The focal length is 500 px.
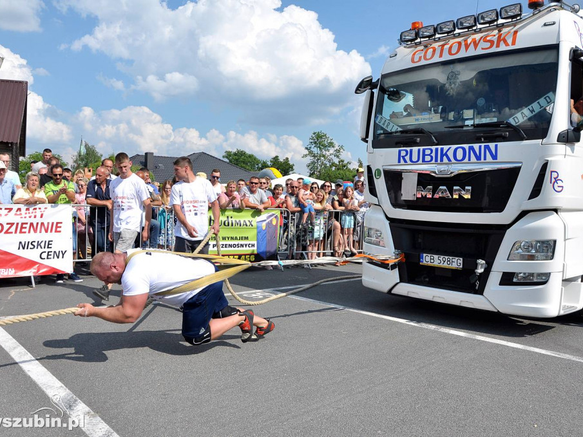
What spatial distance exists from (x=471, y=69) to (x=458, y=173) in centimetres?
127

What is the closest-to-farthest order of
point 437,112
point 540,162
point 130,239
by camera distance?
point 540,162 < point 437,112 < point 130,239

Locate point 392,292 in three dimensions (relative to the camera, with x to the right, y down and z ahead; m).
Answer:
(1.26, 0.92, 6.18)

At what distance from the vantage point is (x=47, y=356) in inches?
176

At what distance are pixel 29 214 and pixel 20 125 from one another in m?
21.5

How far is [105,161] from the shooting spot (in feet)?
30.5

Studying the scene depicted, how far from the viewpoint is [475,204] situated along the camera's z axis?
5.41 m

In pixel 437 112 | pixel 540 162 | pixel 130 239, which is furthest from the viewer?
pixel 130 239

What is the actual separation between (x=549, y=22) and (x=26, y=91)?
30941 mm

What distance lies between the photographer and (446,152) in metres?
5.63

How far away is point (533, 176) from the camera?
16.4ft

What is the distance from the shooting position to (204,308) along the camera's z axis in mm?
4349

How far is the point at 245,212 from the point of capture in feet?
33.8

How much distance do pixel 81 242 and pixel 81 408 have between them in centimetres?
612

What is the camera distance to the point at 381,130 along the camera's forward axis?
6457 mm

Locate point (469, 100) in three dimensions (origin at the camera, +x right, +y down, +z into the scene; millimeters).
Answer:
(2042, -1348, 5649)

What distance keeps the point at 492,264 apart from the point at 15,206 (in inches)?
276

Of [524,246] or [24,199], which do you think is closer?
[524,246]

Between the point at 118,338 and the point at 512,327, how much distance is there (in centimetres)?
435

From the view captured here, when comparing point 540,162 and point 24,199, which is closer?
point 540,162

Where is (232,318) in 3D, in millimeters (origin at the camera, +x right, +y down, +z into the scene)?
(-544, 930, 4652)

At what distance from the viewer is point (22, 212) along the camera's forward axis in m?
7.94
